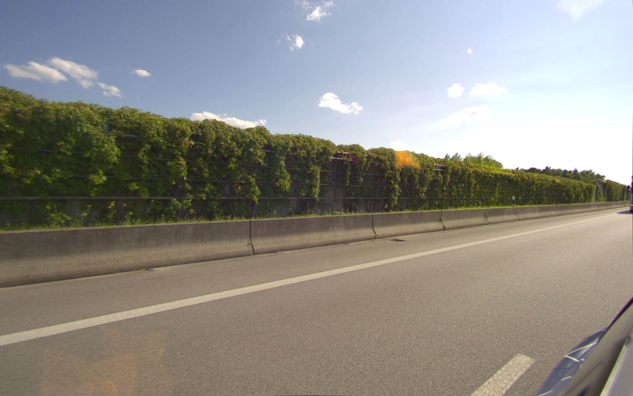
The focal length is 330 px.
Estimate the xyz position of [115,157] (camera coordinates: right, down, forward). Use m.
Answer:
(-4.90, -0.87, 8.16)

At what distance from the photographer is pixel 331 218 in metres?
10.4

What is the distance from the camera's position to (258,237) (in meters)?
8.62

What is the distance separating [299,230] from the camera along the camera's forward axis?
9520 millimetres

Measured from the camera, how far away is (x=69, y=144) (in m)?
7.26

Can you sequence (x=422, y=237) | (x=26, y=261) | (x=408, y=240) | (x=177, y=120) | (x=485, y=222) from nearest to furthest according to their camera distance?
(x=26, y=261)
(x=177, y=120)
(x=408, y=240)
(x=422, y=237)
(x=485, y=222)

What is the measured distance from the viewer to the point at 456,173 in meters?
19.5

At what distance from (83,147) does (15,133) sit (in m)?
1.18

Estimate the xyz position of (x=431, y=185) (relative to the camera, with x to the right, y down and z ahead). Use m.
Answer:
(6.52, -0.46, 17.87)

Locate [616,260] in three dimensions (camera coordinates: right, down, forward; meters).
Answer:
(7.21, 1.50, 7.75)

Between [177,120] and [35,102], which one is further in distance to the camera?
[177,120]

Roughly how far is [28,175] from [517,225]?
19.8 meters

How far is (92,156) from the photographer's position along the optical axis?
24.7 feet

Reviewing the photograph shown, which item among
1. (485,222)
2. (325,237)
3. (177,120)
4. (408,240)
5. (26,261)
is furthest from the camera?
(485,222)

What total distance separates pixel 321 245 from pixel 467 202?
14.3 metres

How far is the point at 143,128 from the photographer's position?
8.25 meters

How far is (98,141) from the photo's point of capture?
299 inches

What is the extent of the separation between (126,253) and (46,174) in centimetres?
255

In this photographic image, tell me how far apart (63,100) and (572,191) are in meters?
46.3

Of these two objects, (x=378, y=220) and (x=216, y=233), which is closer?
(x=216, y=233)

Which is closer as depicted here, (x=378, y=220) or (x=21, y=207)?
(x=21, y=207)

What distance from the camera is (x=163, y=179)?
883 cm

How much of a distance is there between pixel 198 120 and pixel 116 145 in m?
2.25
